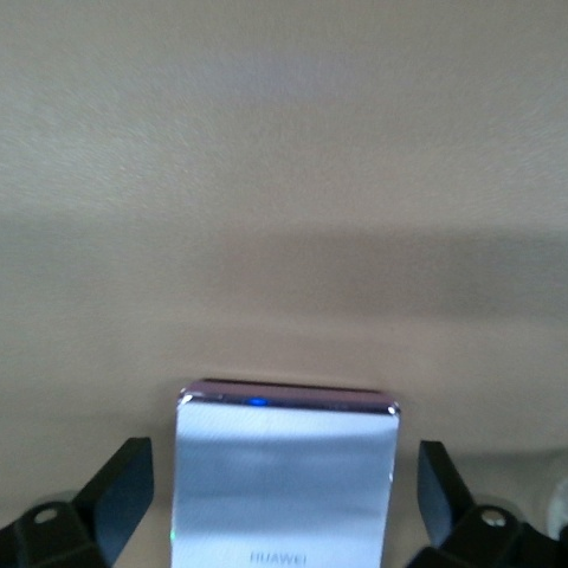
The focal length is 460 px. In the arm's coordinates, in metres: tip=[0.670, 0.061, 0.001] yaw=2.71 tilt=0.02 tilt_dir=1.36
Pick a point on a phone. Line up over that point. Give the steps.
Phone: pixel (285, 473)
Spot straight below the gripper: (289, 452)
Gap right in the picture ≈ -0.001 m
Gap up in the picture ≈ -0.004 m
Picture right, in the arm's axes = (cos(yaw), sin(yaw)) = (cos(2.71), sin(2.71)) = (-0.908, 0.418)
Picture up, in the arm's axes = (-sin(yaw), cos(yaw)) = (-0.418, -0.908)
Move = gap right × picture right + gap up × picture up = -0.001 × (-0.908, 0.418) + (-0.004) × (-0.418, -0.908) = (0.003, 0.003) m
Target = tip + move = (0.670, 0.061) + (0.003, 0.003) = (0.673, 0.064) m
Length of the move = √(0.003² + 0.003²) = 0.004 m
Lined up before moving (within 0.02 m)? 0.004 < 0.02, so yes
